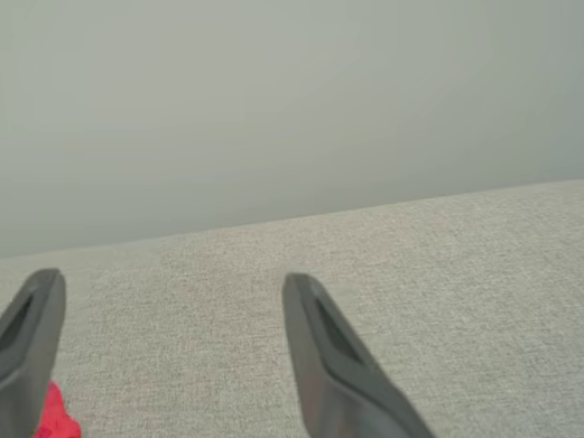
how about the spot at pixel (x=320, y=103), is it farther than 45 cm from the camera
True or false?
true
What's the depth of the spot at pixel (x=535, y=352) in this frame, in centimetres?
29.1 cm
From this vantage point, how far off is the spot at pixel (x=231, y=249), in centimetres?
40.3 cm
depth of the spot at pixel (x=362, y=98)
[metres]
0.593 m
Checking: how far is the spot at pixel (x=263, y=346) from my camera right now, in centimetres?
29.6 cm
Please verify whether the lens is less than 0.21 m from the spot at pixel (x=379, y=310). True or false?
false
